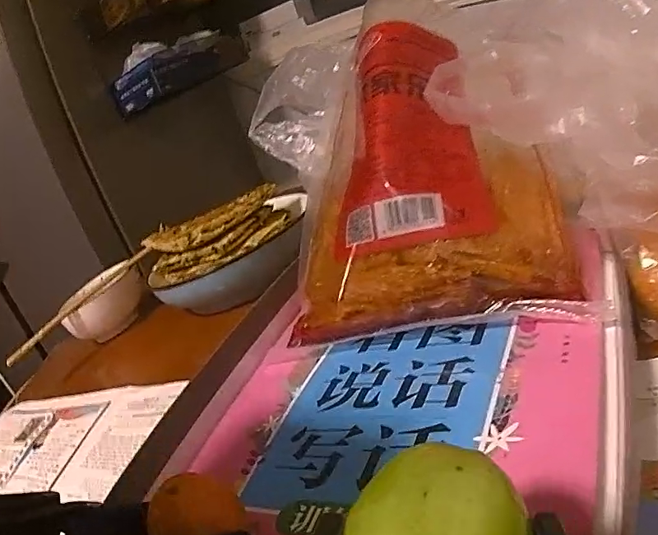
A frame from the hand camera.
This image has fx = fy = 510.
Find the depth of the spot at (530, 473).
Around 165 millimeters.
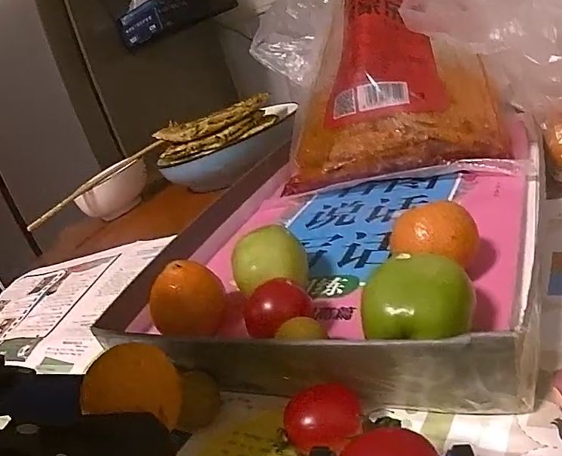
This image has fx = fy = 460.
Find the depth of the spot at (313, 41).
Around 516 millimeters.
